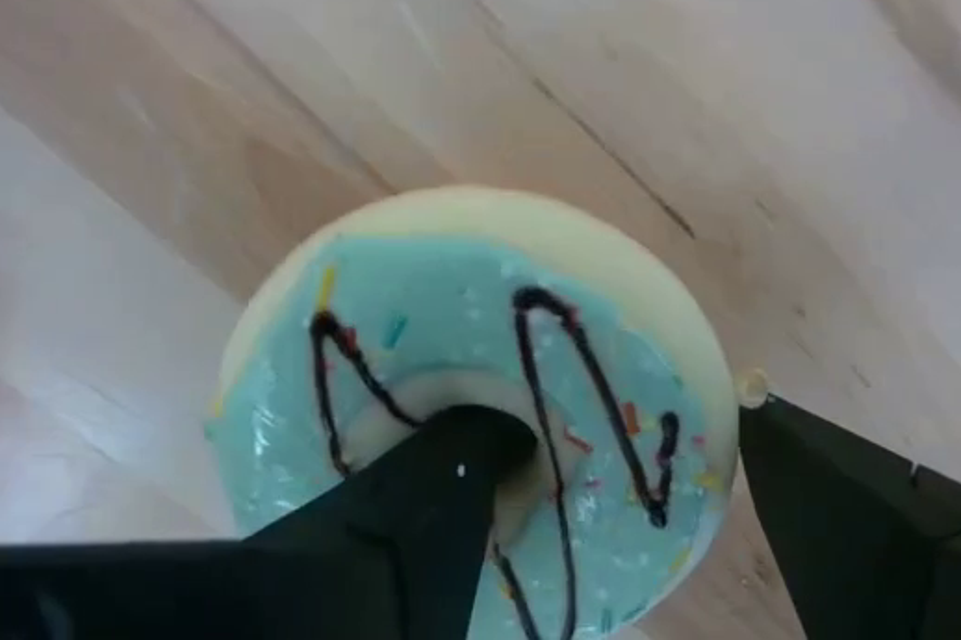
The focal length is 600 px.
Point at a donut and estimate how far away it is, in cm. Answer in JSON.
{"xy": [468, 295], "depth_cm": 8.0}
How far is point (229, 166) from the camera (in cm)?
10.0
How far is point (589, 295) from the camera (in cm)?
8.0
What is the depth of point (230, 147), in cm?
10.0
